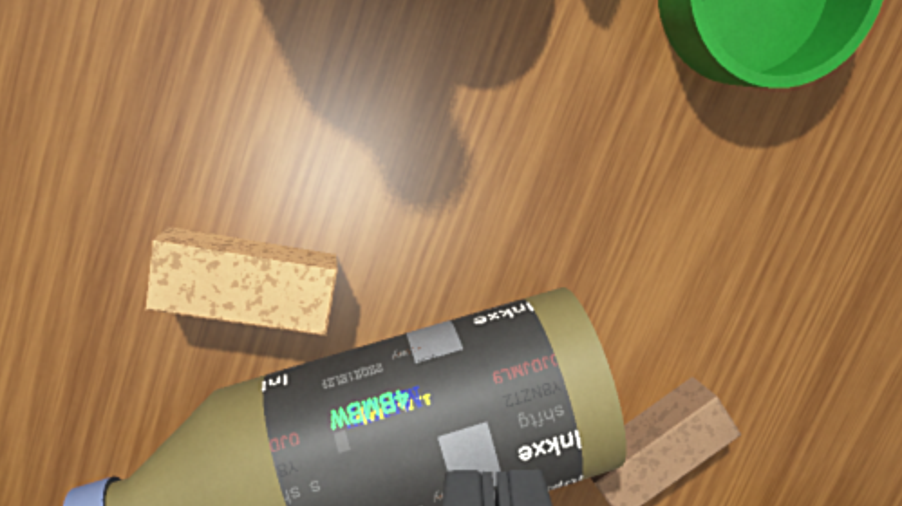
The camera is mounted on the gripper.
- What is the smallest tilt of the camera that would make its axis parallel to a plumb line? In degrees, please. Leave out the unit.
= 15
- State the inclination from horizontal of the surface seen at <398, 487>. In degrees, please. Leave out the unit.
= 2
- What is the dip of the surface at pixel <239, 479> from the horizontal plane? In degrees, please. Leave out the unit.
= 27
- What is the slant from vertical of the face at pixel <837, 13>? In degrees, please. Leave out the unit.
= 2
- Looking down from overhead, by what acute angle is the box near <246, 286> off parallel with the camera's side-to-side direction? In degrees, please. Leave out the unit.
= 12
